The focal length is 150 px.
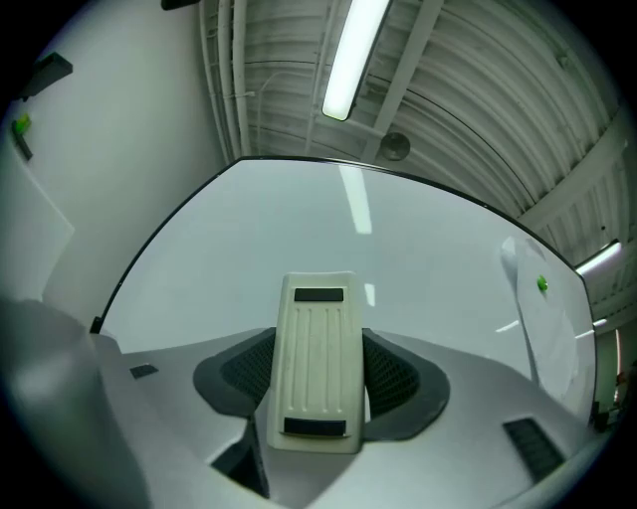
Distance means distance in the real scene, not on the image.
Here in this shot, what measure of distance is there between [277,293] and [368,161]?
1.398 meters

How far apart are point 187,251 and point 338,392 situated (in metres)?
0.266

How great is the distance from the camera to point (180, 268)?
176 millimetres

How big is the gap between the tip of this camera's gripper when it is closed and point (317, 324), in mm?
19

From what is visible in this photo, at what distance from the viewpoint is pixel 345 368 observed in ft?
0.267

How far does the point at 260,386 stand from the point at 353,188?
0.269 metres

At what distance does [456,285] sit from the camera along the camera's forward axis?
0.431 feet

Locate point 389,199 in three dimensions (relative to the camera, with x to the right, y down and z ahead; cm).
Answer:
(11.0, -8.6, 21.5)

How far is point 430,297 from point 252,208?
0.272 meters

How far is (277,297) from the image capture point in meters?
0.144

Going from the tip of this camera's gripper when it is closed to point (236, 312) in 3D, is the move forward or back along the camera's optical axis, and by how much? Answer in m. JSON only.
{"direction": "forward", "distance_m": 0.031}

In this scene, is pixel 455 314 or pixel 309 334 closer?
pixel 309 334

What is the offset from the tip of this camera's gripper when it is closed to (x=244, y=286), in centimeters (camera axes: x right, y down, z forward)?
(-7.5, -1.7, 4.7)

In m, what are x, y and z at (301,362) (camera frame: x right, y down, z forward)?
(-0.012, 0.069, 0.084)

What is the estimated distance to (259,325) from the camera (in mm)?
129

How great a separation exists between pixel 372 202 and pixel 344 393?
0.740ft

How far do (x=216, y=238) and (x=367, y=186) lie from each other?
25.7cm

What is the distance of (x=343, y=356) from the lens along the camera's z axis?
0.278 feet

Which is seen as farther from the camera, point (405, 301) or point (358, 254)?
point (358, 254)

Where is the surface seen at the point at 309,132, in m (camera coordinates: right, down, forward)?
(-0.087, -1.042, 1.082)

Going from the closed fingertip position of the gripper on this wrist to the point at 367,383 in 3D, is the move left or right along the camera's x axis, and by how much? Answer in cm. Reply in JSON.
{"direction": "right", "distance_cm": 3.9}

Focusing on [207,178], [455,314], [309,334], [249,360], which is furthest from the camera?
[207,178]

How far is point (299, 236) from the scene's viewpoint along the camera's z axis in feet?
0.611

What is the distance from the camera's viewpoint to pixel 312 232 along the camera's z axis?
189 mm

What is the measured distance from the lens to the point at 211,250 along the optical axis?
188mm

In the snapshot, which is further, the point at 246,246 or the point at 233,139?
the point at 233,139

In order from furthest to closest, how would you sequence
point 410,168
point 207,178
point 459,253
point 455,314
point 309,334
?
point 207,178
point 410,168
point 459,253
point 455,314
point 309,334
